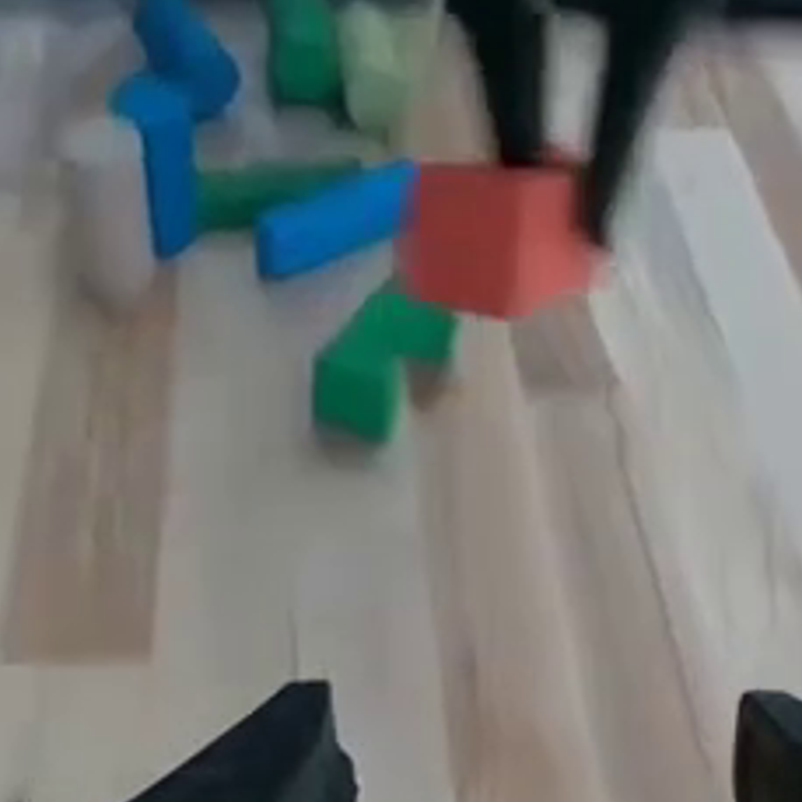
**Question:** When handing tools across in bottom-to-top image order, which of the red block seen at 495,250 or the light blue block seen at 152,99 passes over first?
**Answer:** the red block

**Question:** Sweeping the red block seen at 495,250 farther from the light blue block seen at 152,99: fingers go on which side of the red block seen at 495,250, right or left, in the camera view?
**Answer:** left

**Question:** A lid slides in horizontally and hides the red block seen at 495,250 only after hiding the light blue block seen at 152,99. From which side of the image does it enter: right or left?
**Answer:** left

